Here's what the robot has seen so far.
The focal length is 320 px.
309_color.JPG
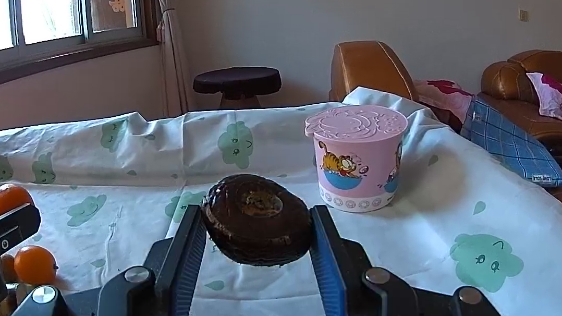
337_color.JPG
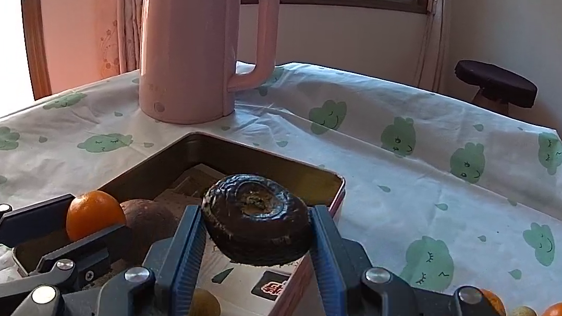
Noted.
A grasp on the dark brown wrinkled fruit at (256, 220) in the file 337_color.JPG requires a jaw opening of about 3.7 cm.
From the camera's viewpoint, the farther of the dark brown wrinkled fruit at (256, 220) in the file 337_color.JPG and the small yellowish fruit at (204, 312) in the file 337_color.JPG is the small yellowish fruit.
